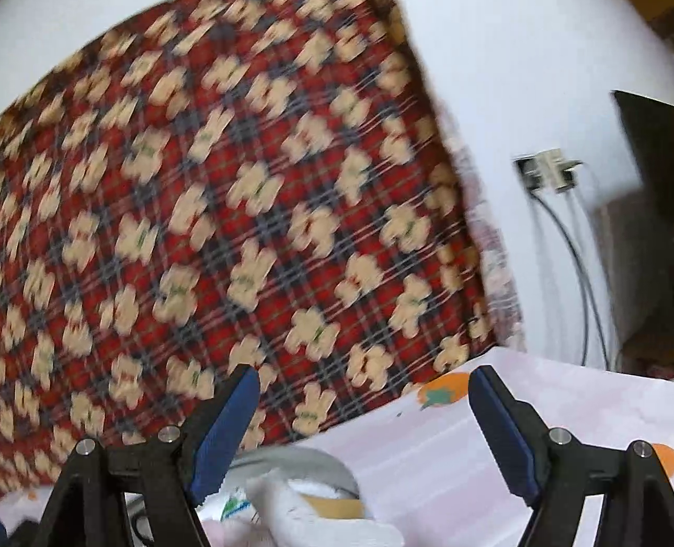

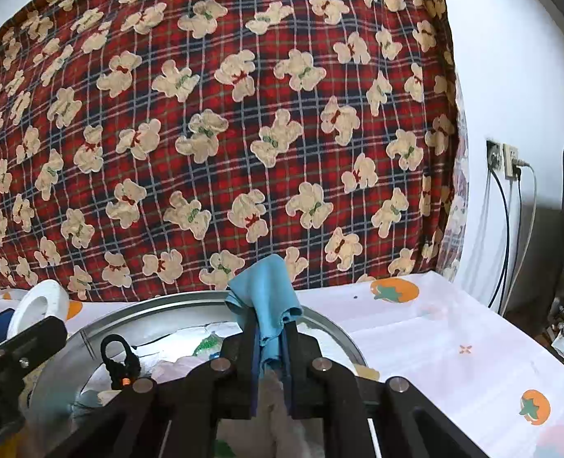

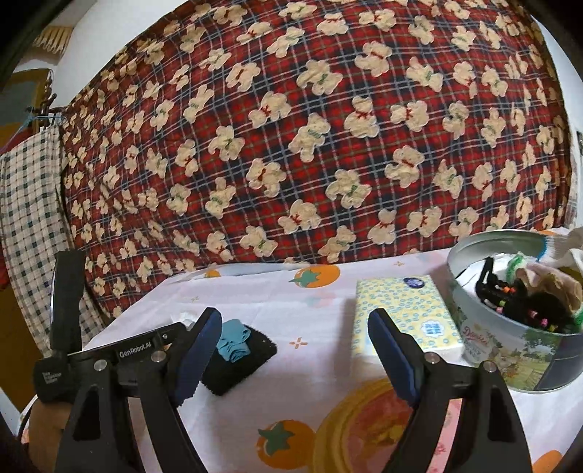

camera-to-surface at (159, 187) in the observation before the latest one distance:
322 millimetres
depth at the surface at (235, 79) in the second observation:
297 millimetres
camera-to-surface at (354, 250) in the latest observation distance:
423 millimetres
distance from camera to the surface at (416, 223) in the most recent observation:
379 millimetres
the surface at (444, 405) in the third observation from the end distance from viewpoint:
379 millimetres
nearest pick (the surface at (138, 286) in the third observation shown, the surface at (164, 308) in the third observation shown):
The surface at (164, 308) in the third observation shown
